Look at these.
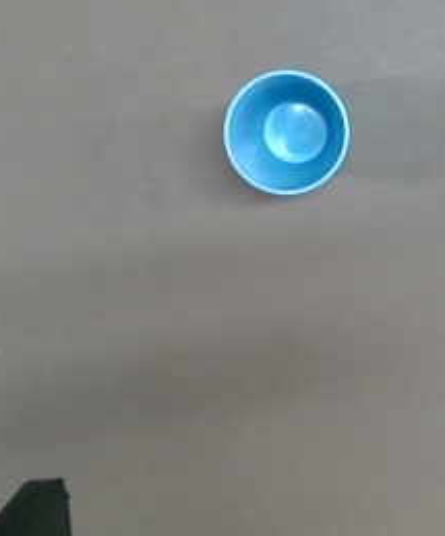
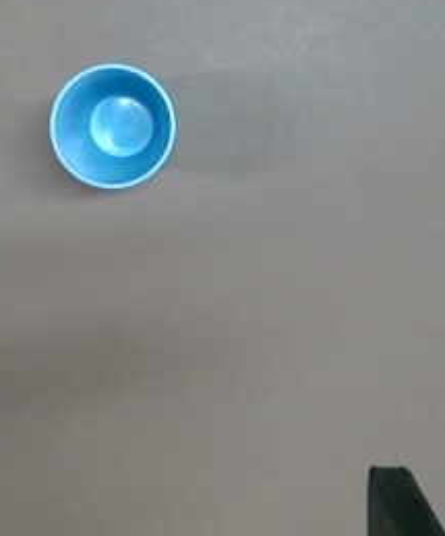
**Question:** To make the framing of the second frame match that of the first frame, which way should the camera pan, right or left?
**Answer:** Left

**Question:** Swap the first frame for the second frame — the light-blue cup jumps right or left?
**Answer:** Left

